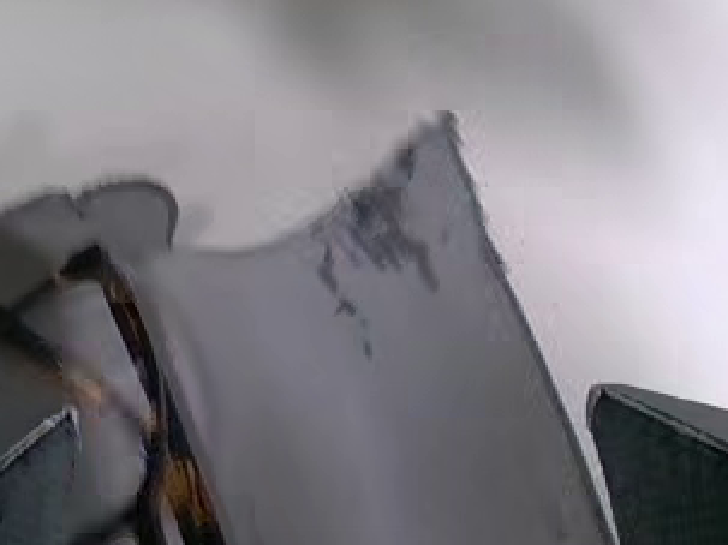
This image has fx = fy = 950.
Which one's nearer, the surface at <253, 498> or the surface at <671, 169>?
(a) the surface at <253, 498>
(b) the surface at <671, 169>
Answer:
a
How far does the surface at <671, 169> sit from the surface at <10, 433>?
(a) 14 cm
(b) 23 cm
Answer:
b
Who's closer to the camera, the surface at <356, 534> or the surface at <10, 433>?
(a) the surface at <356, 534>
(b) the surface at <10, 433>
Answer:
b
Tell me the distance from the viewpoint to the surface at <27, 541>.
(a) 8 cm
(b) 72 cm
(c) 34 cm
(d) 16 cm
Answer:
a
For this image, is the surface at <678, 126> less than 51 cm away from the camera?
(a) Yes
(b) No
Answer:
a
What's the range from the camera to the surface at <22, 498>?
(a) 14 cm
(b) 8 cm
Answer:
b
